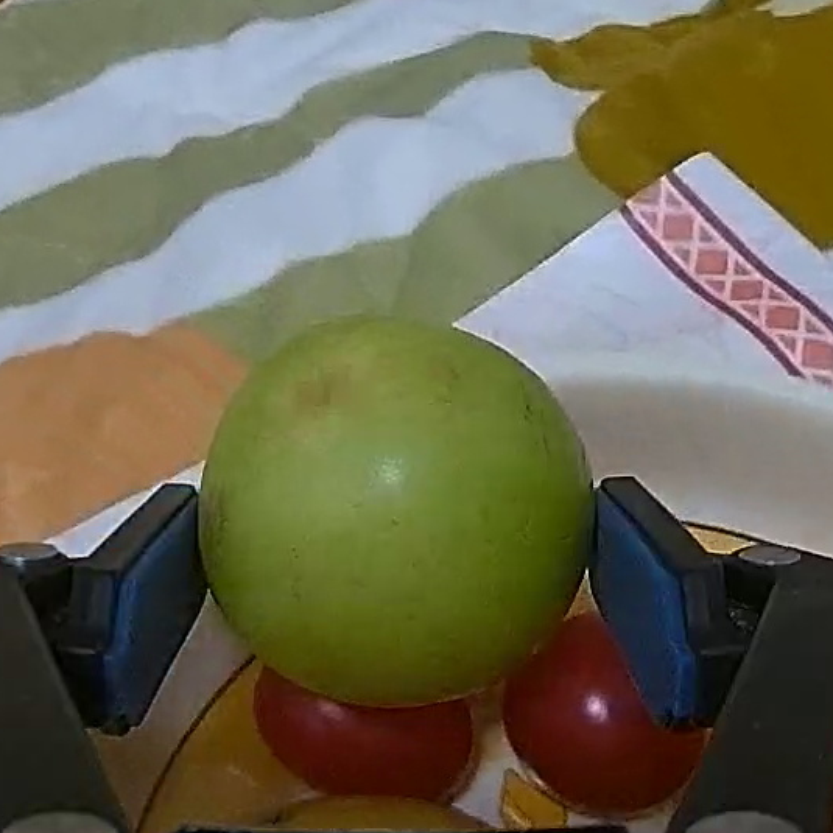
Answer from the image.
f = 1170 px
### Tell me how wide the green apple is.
About 4.9 cm.

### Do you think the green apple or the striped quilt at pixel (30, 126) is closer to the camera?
The green apple.

